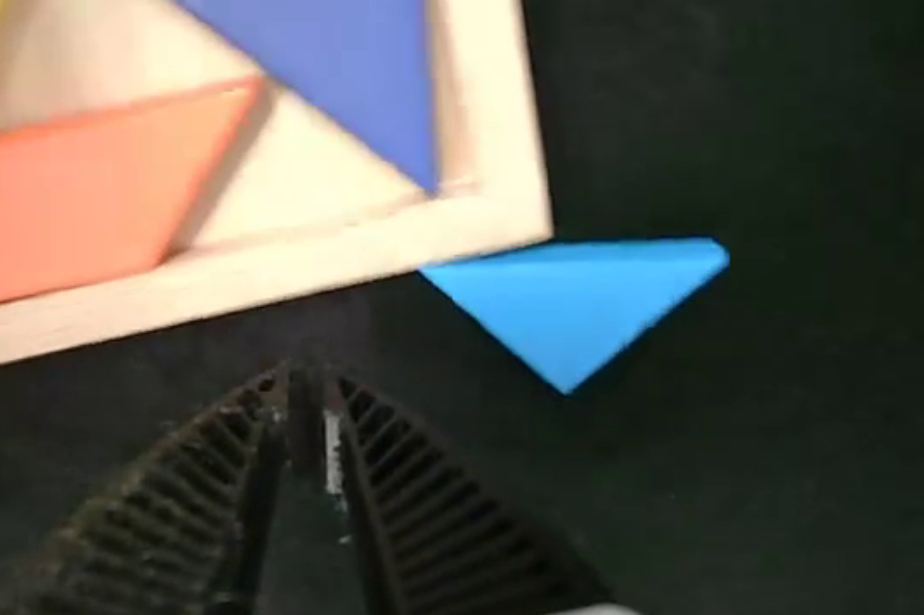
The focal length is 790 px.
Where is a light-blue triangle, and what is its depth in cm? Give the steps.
Position in the image: (578, 297)
Endpoints: (571, 245), (594, 373)
Size in pixels = sqrt((594 - 571)**2 + (373 - 245)**2) = 130 px
Actual size ~ 2.3 cm
Depth = focal length * actual size / size in pixels = 790 * 2.3 / 130 = 14.0 cm
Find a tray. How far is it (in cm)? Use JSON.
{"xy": [482, 58], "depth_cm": 11.6}
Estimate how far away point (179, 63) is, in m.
0.12
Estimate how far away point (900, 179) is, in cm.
12.6
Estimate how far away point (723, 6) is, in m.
0.12
